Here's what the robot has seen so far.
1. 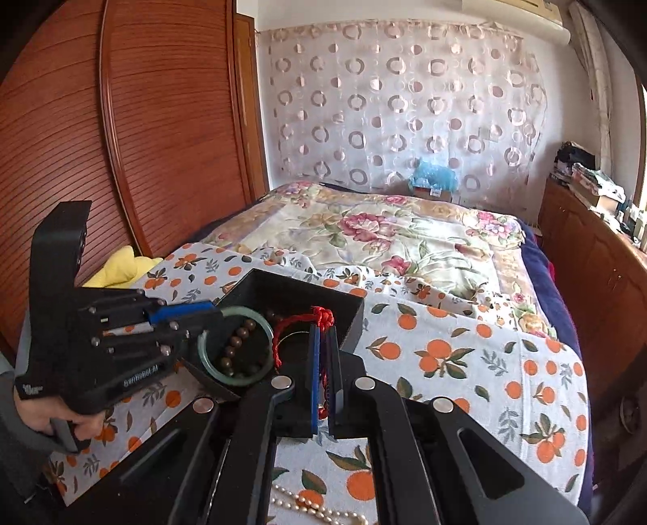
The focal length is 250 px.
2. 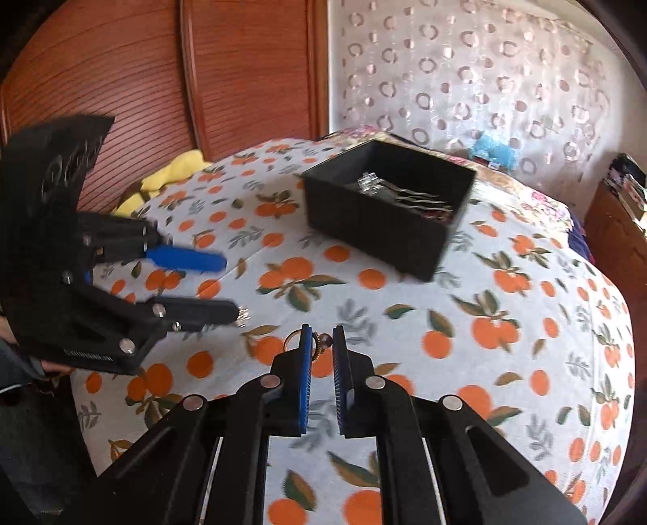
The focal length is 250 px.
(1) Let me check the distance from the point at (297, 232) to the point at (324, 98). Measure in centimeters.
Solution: 226.0
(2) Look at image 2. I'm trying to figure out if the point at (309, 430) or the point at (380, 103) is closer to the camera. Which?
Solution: point at (309, 430)
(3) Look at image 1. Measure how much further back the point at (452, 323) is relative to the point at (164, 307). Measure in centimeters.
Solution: 8.1
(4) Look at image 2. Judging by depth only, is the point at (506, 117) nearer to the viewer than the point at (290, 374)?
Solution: No.
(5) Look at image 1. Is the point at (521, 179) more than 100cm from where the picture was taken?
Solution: Yes.
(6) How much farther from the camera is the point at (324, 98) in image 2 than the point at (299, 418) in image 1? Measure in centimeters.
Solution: 181.1
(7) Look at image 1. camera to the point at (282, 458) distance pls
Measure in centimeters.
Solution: 15.8
